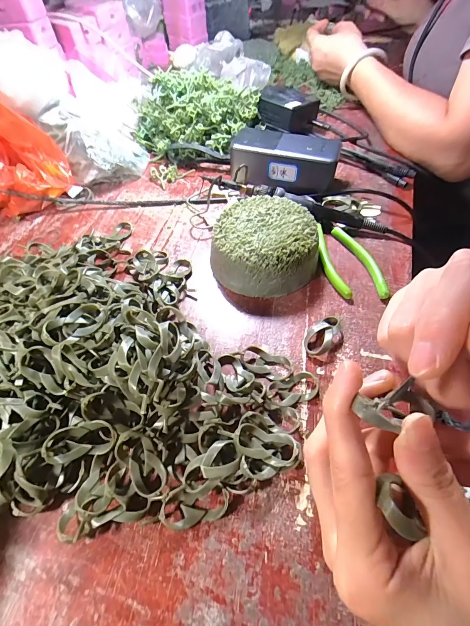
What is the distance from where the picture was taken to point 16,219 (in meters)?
0.392

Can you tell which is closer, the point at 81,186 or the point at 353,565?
the point at 353,565

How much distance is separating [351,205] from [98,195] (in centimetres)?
32.0

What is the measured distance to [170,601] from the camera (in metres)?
0.188

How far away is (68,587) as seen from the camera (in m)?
0.193

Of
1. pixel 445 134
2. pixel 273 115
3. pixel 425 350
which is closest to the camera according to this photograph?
pixel 425 350

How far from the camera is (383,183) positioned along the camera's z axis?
0.423 meters

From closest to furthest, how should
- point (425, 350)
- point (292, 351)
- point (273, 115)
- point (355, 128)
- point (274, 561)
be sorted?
point (425, 350), point (274, 561), point (292, 351), point (273, 115), point (355, 128)

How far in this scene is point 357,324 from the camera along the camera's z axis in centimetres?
29.8

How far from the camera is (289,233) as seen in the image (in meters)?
0.305

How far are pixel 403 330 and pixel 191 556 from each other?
0.184 meters

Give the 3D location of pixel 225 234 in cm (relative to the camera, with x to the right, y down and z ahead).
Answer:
(-0.9, -7.6, 31.2)

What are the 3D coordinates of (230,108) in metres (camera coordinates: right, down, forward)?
(-0.006, -0.274, 0.433)

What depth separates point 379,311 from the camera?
30.6 cm

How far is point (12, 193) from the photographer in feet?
1.231

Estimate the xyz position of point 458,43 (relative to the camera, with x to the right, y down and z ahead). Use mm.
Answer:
(281, -340, 408)

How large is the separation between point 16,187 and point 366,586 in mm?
459

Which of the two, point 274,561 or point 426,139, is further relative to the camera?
point 426,139

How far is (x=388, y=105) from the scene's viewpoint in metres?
0.437

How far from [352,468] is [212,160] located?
42.5cm

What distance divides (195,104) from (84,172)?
170 mm

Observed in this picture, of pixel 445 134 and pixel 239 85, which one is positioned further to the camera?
pixel 239 85

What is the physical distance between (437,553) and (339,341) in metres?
0.182
